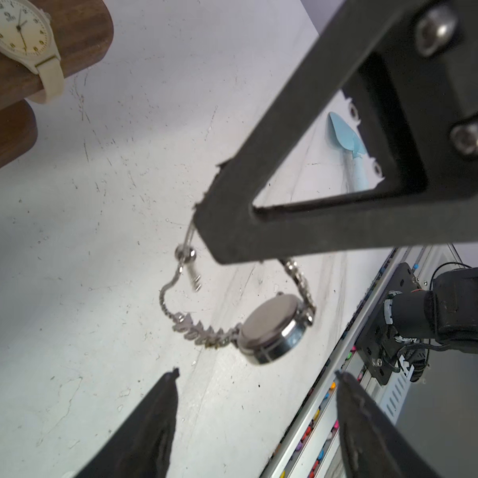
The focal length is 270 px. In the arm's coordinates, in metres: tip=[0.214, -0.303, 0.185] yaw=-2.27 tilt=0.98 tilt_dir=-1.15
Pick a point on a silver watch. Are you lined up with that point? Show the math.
Silver watch: pixel (271, 331)
Spot straight below the gripper: (152, 365)
Error right in the image ≈ -0.006 m (as if seen from straight overhead; perspective puts the point's pixel right of the landing spot)
Error up in the image ≈ 0.017 m
Image right, in the arm's axes = (cos(yaw), sin(yaw)) = (cos(-2.27), sin(-2.27)) = (-0.644, -0.765)
Image up, in the arm's axes = (-sin(yaw), cos(yaw)) = (0.765, -0.644)
Move = error right × image right + error up × image up = -0.006 × (-0.644, -0.765) + 0.017 × (0.765, -0.644) = (0.017, -0.006) m
Goal = tip + move = (0.214, -0.303) + (0.017, -0.006) = (0.231, -0.309) m
Distance to move = √(0.017² + (-0.006)²) = 0.018 m
Lined up (within 0.02 m)? 0.018 < 0.02, so yes
